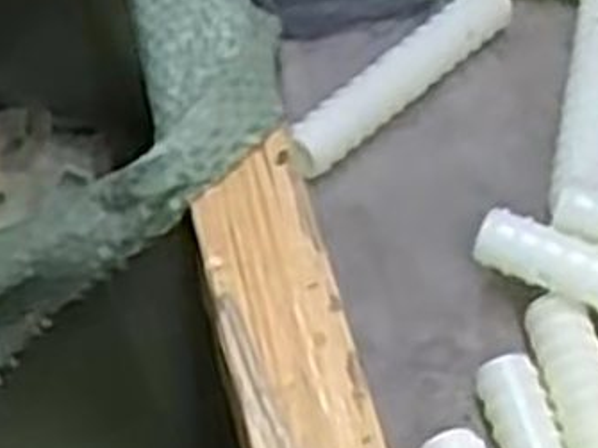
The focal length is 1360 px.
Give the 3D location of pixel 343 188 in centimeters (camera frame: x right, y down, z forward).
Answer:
(1.2, -0.9, 36.0)

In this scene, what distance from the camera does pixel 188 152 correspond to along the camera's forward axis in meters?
0.33

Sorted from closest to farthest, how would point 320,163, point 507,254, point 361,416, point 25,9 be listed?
1. point 361,416
2. point 507,254
3. point 320,163
4. point 25,9

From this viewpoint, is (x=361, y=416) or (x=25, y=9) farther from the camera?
(x=25, y=9)

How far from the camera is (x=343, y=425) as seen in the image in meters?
0.29

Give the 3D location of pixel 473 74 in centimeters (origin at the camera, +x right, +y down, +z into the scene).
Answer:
(4.8, -4.1, 38.4)

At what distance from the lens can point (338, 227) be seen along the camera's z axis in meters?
0.35

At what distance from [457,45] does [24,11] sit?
1.398 feet

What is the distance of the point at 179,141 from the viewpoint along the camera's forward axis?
32.6cm

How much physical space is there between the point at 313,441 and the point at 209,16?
125 millimetres

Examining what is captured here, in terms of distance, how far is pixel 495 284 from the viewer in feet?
1.12

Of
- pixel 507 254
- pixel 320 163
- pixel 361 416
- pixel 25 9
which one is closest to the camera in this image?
pixel 361 416

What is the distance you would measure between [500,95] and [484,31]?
0.02m

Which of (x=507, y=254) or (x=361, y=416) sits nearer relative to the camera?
(x=361, y=416)

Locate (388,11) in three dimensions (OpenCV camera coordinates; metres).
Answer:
(0.025, -0.060, 0.393)

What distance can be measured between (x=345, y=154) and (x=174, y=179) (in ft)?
0.18

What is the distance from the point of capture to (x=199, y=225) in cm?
32.3

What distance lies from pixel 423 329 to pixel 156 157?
7.8 centimetres

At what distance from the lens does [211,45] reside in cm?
35.1

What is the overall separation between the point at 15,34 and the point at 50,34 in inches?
0.78

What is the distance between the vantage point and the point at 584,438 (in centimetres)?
29.7

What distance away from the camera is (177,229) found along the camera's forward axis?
1.080ft
